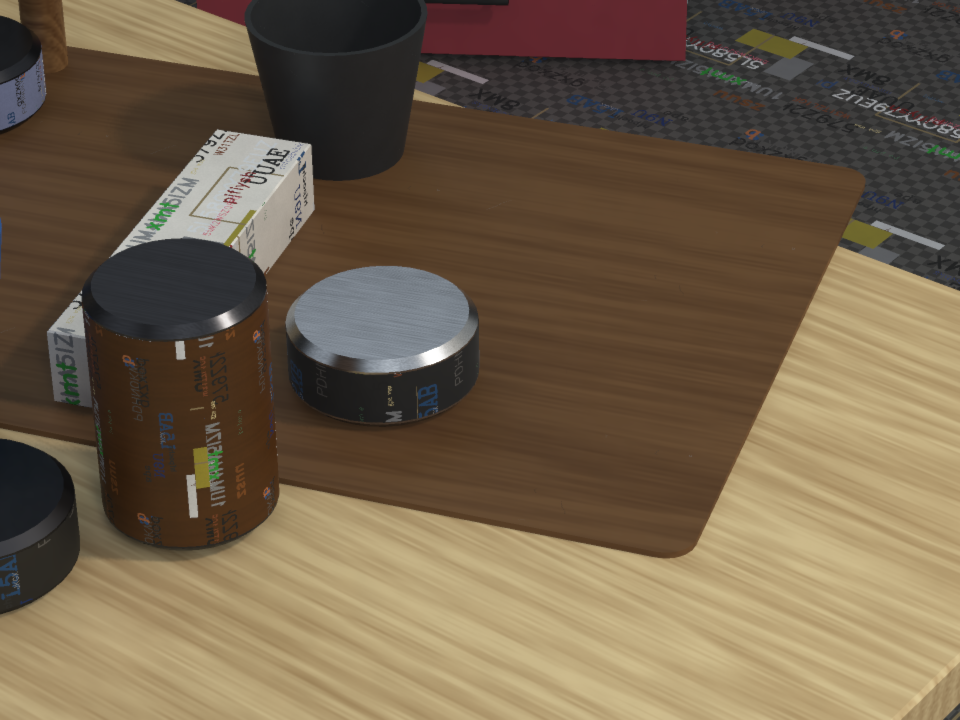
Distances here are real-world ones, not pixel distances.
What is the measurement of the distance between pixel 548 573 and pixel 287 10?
0.403 meters

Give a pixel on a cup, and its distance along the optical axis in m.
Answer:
[339,88], 1.424 m

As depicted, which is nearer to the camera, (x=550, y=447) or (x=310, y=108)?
(x=550, y=447)

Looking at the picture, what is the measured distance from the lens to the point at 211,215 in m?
1.363

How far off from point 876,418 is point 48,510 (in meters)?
0.365

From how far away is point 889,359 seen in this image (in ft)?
4.361

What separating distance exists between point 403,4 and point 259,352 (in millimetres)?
344

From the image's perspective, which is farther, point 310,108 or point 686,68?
point 686,68

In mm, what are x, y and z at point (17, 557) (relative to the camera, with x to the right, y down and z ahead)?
(-183, 78, 1168)

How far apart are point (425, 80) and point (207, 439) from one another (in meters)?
1.915

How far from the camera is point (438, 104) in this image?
5.017ft

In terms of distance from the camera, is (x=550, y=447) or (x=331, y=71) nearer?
(x=550, y=447)

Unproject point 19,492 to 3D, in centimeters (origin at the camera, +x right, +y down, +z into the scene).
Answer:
(-18.6, 5.4, 119.3)

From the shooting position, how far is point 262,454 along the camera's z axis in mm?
1204

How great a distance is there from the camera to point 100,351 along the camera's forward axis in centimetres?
116.8

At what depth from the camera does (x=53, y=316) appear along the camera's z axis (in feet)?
4.471

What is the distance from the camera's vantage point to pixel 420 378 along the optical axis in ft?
4.168

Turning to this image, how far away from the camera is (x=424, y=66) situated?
309.2 centimetres
